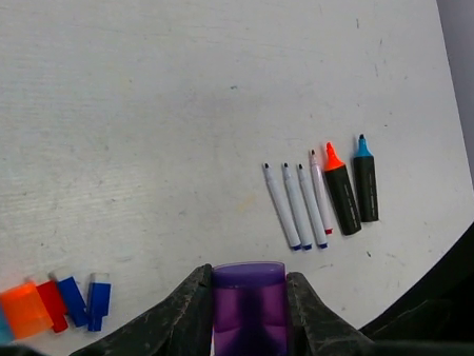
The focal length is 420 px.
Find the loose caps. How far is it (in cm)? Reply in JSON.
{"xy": [26, 309], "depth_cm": 24.8}
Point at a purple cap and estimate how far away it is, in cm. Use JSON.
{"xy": [249, 314], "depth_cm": 12.3}
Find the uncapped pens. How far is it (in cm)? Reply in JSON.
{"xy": [321, 198], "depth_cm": 42.3}
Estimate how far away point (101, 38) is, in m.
0.31
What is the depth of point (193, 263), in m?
0.34
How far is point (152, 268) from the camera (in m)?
0.32
